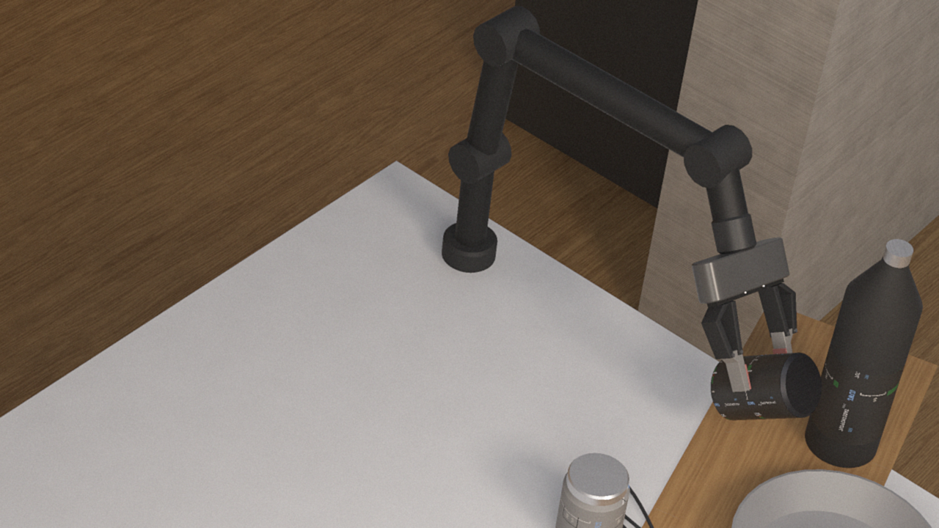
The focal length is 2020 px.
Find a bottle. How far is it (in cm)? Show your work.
Pixel: (866, 360)
Opposite edges: (830, 341), (904, 364)
Span in pixels = sqrt((904 - 830)^2 + (364 - 341)^2) = 77 px
Real span: about 8.7 cm
Distance from the camera = focal length * real span / span in pixels = 2020 * 8.7 / 77 = 228.2 cm
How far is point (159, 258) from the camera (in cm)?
389.7
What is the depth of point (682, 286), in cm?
373.9
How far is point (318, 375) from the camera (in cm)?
243.9
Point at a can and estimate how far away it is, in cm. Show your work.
Pixel: (770, 388)
Opposite edges: (710, 388), (821, 384)
Span in pixels = sqrt((821 - 710)^2 + (388 - 384)^2) = 111 px
Real span: about 12.6 cm
Distance from the camera = focal length * real span / span in pixels = 2020 * 12.6 / 111 = 229.3 cm
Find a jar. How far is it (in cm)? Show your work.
Pixel: (593, 493)
Opposite edges: (562, 487), (628, 499)
Span in pixels = sqrt((628 - 562)^2 + (499 - 487)^2) = 67 px
Real span: about 7.4 cm
Distance from the camera = focal length * real span / span in pixels = 2020 * 7.4 / 67 = 223.1 cm
